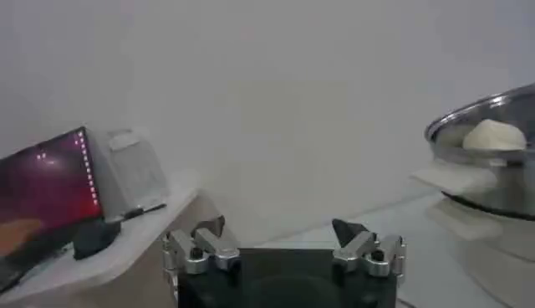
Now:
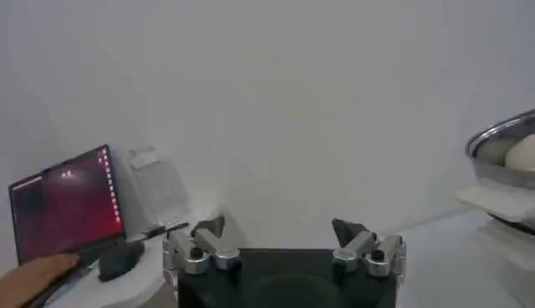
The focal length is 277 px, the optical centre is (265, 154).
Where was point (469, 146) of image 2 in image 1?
[428, 130]
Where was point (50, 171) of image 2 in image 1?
[24, 154]
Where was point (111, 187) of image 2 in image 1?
[88, 170]
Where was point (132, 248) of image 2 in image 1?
[107, 228]
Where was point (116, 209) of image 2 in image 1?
[93, 192]
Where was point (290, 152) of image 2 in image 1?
[267, 136]
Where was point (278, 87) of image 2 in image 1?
[256, 71]
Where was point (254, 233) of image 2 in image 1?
[232, 215]
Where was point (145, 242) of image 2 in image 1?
[122, 223]
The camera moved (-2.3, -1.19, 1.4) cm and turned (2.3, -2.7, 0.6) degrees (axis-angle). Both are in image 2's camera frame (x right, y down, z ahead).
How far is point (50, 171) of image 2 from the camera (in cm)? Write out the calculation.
Match in image 1: (24, 154)
Lens distortion: small
With the camera's turn undone = (24, 154) rotated by (-2.3, 2.7, -0.6) degrees = (46, 167)
Shift in x = 46 − 50 = -4 px, too small to triangulate
Depth ≈ 78.8 cm
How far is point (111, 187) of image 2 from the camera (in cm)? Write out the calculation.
Match in image 1: (88, 170)
Lens distortion: small
With the camera's turn undone = (88, 170) rotated by (-2.3, 2.7, -0.6) degrees = (106, 182)
Shift in x = 106 − 111 = -5 px, too small to triangulate
Depth ≈ 72.7 cm
